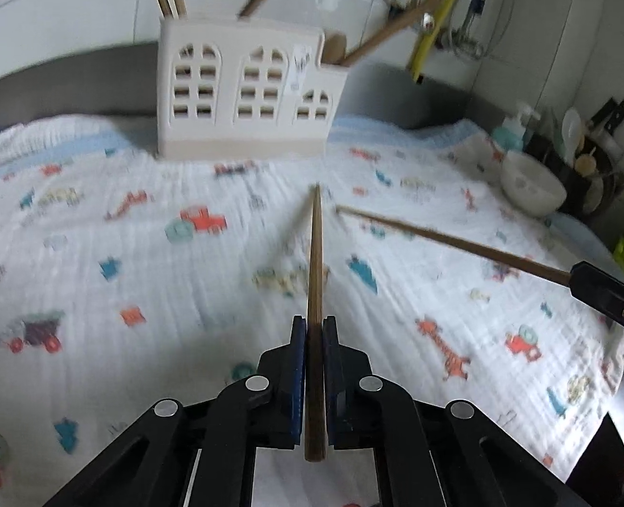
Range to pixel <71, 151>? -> Approximately 24cm
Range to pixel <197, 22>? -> Approximately 17cm
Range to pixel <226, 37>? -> Approximately 19cm
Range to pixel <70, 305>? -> Approximately 13cm
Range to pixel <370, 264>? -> Approximately 22cm
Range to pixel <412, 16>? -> Approximately 21cm
